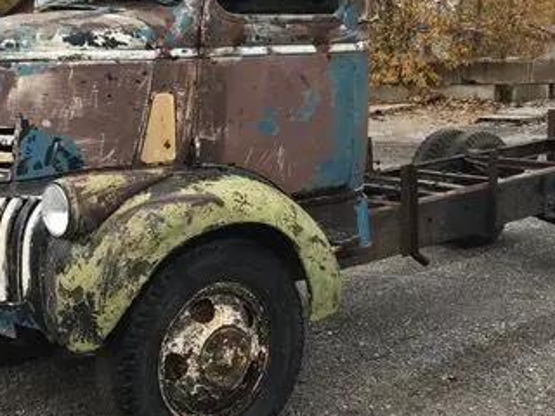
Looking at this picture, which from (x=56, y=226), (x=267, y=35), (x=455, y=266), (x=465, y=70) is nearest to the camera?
(x=56, y=226)

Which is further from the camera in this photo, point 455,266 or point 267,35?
point 455,266

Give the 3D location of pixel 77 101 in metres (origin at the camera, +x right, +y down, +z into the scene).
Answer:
(-0.80, -0.43, 3.49)

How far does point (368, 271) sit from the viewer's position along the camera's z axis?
21.3ft

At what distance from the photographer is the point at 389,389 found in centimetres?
429

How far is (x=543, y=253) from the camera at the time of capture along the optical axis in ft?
22.6

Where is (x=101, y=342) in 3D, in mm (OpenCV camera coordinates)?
(-644, 490, 3251)

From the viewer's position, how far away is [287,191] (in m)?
4.10

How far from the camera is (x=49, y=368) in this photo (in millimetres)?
4725

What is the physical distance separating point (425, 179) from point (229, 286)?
2841mm

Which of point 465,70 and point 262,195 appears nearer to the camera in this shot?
point 262,195

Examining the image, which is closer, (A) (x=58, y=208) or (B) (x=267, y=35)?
(A) (x=58, y=208)

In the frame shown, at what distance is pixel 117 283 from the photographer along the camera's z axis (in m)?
3.19

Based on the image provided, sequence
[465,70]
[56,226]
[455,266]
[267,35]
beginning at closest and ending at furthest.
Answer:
[56,226] → [267,35] → [455,266] → [465,70]

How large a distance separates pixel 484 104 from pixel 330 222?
48.1 ft

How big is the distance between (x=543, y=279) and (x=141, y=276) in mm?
3753

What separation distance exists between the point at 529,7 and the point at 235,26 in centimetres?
1700

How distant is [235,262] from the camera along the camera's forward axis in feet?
11.5

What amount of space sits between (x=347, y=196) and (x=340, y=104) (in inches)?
18.6

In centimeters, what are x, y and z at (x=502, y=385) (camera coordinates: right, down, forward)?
(109, 86, 427)

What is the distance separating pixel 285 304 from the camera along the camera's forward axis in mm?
3706

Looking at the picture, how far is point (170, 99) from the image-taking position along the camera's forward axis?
366cm

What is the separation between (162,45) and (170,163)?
19.5 inches
